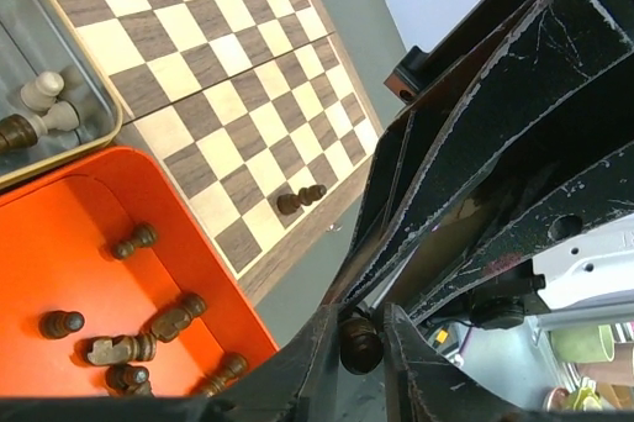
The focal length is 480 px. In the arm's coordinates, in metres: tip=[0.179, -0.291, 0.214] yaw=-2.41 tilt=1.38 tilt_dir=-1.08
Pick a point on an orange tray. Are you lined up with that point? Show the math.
Orange tray: at (36, 257)
Spot straight below the gripper: (355, 317)
Offset right in the picture ≈ -0.041 m
Offset up in the picture ≈ 0.057 m
Picture right, in the arm's axes = (cos(yaw), sin(yaw)) = (cos(-2.41), sin(-2.41)) = (-0.744, -0.668)
Picture up, in the arm's axes = (-sin(yaw), cos(yaw)) = (0.668, -0.744)
Move = offset right × picture right + offset up × picture up = -0.041 × (-0.744, -0.668) + 0.057 × (0.668, -0.744) = (0.069, -0.015) m
New position = tip + move = (0.179, -0.291) + (0.069, -0.015) = (0.248, -0.306) m
Distance to move = √(0.069² + (-0.015)²) = 0.071 m
Lined up (within 0.02 m)? 0.071 ≥ 0.02, so no
